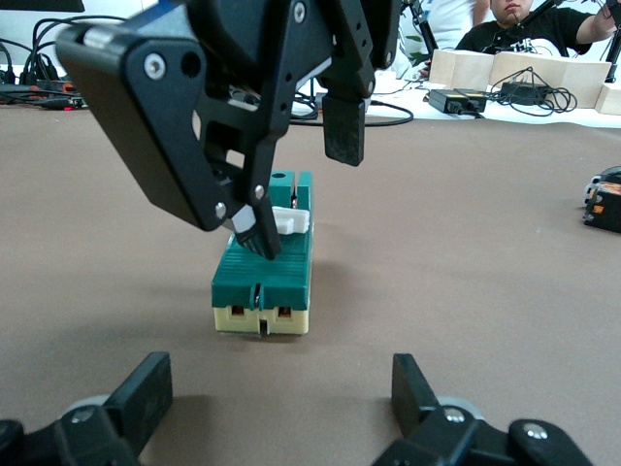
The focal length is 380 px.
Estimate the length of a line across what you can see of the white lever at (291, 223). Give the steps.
Actual size ~ 1.3 cm
Endpoints: (291, 209), (291, 233)
Size in pixels = 233 - 209 = 24 px
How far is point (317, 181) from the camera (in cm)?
35.9
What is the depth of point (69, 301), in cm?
19.6
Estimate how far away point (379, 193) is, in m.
0.336
